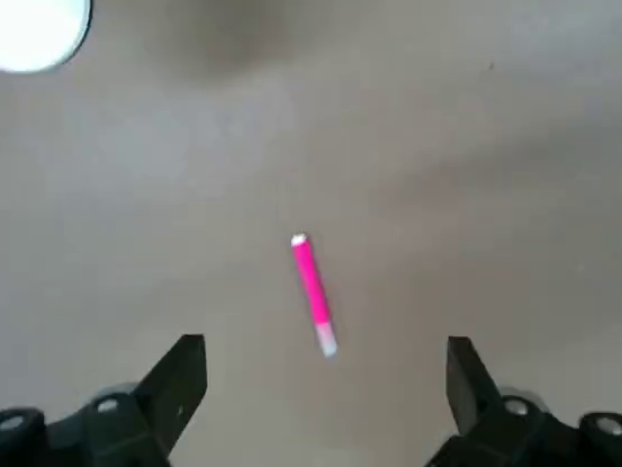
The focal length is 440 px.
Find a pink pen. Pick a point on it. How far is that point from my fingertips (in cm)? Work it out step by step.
Where the fingertips would meet: pixel (328, 344), depth ≈ 15.6 cm
Pink pen: pixel (314, 293), depth ≈ 44.8 cm
Ahead = object depth - fingertip depth = 44.8 - 15.6 = 29.2 cm
Right of the fingertips ≈ -3.0 cm
Down from the fingertips ≈ 4.1 cm
Straight-line distance = sqrt(ahead^2 + right^2 + down^2) = sqrt(29.2^2 + (-3.0)^2 + 4.1^2) = 29.6 cm
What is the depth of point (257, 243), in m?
0.448
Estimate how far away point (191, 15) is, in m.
0.401
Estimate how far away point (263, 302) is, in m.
0.462
